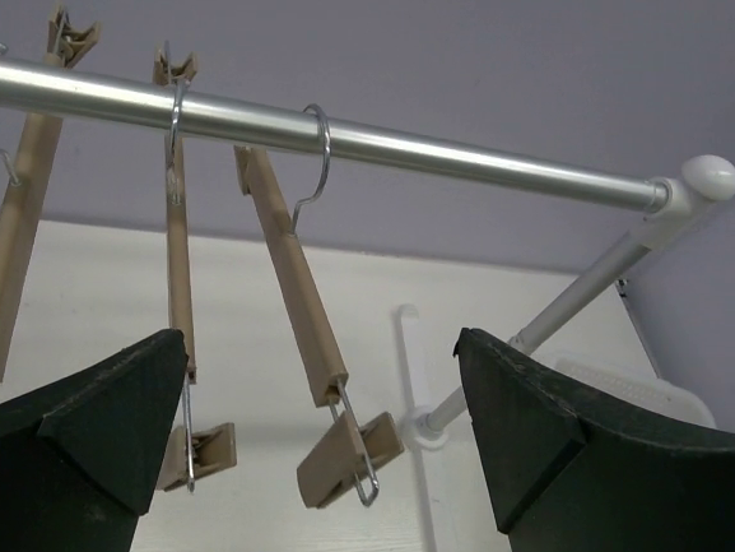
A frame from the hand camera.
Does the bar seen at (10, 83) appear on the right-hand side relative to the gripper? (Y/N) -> N.
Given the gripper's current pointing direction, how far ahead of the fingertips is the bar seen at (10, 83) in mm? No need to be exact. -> 95
